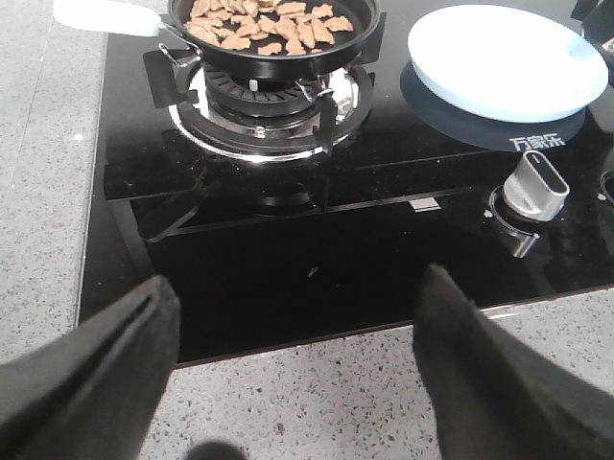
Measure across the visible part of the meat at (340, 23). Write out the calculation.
Real size ≈ 2.3 cm
Opposite edges: (324, 23), (351, 23)
Size in pixels = 351 − 324 = 27 px
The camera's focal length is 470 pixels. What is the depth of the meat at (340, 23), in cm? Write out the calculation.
Depth = focal length × real size ÷ size in pixels = 470 × 2.3 ÷ 27 = 40.0 cm
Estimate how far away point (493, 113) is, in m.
0.410
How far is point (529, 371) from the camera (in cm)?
7.5
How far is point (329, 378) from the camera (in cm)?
26.8
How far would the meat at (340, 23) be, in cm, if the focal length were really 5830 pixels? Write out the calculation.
Depth = focal length × real size ÷ size in pixels = 5830 × 2.3 ÷ 27 = 496.6 cm
